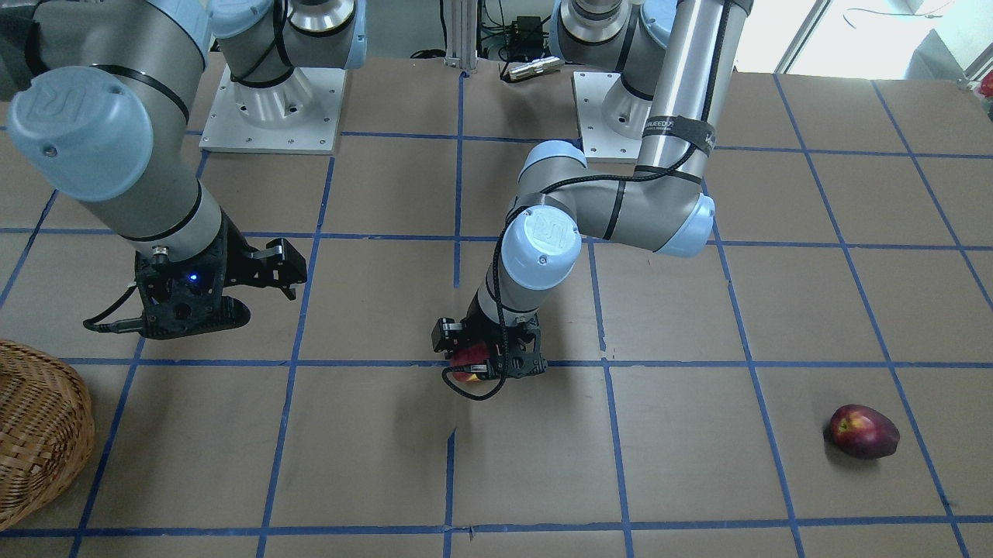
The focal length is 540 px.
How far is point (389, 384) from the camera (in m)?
0.83
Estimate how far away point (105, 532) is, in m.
0.71
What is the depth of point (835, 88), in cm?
121.7
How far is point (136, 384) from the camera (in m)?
0.81
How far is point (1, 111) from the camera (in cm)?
107.0
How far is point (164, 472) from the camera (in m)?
0.75
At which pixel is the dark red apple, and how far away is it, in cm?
(864, 432), 76.1 cm
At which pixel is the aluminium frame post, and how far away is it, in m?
(461, 15), 1.086 m
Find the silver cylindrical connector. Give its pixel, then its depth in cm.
(544, 65), 118.1 cm
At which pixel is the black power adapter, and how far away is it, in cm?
(526, 30), 223.3 cm
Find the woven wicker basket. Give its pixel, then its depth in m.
(47, 424), 0.760 m
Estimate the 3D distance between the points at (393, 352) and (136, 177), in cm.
52.9
